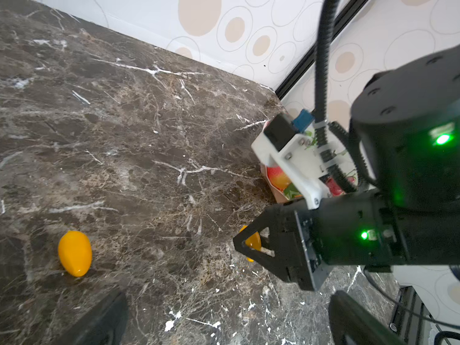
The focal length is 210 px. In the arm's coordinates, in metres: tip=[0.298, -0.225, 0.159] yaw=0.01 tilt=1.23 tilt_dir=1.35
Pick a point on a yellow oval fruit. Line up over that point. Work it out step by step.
Yellow oval fruit: pixel (75, 252)
Where the gripper would land: (136, 339)
Gap right in the image ~ -0.072 m
Gap up in the image ~ 0.054 m
Image right, in the arm's axes = (cos(yaw), sin(yaw)) = (cos(0.01), sin(0.01)) = (1.000, 0.010)
Image up, in the arm's axes = (-sin(yaw), cos(yaw)) = (-0.010, 1.000)
Move = gap right * image right + gap up * image up = -0.072 * (1.000, 0.010) + 0.054 * (-0.010, 1.000) = (-0.073, 0.053) m
Target = tip + move = (0.298, -0.225) + (-0.073, 0.053) = (0.225, -0.172) m
Length of the move = sqrt((-0.073)**2 + 0.053**2) = 0.090 m
Lined up already (within 0.02 m)? 0.090 >= 0.02, so no
